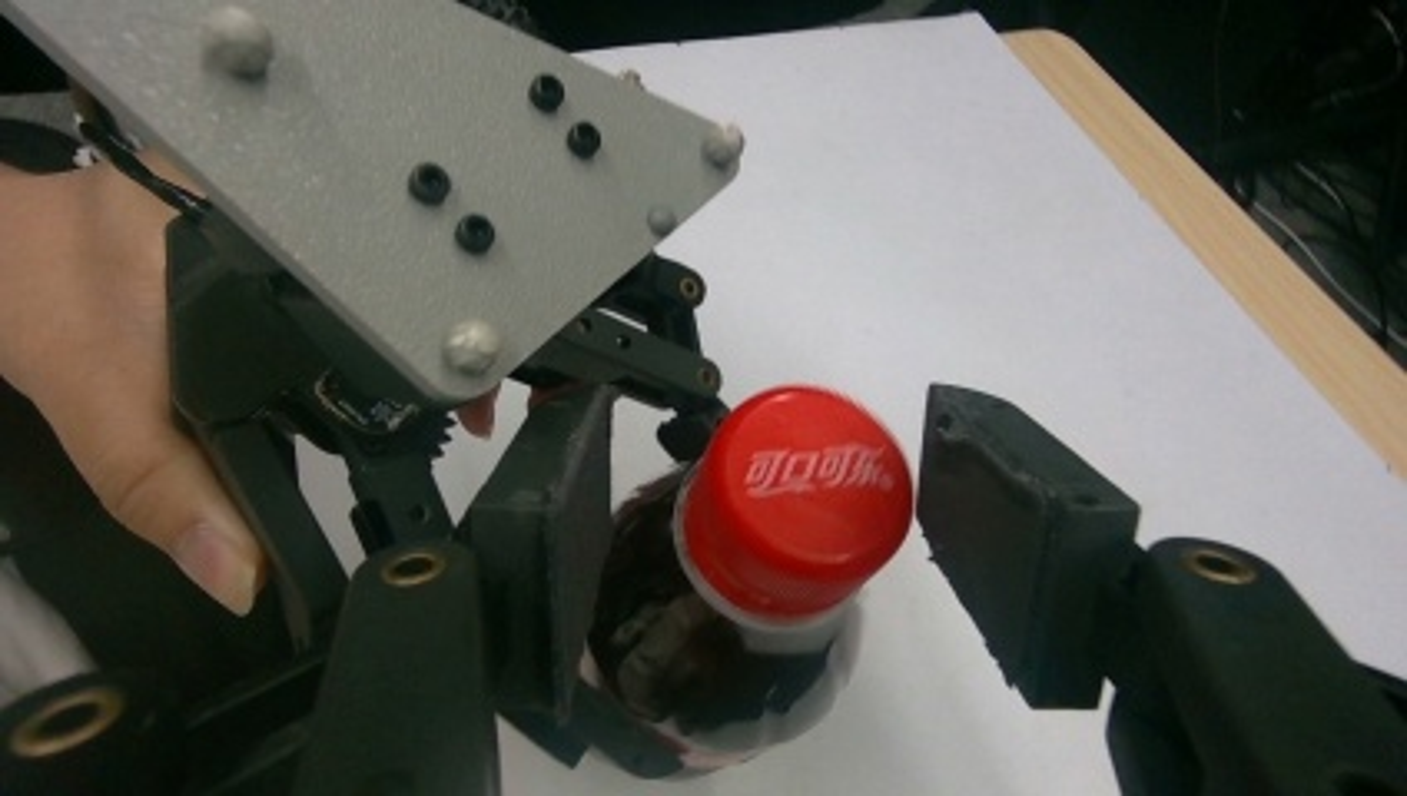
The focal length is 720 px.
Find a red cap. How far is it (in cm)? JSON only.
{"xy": [798, 502], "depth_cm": 8.9}
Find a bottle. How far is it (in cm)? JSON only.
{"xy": [758, 535], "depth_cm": 9.4}
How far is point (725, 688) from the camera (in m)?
0.132
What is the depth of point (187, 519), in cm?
10.4
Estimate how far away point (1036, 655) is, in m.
0.089
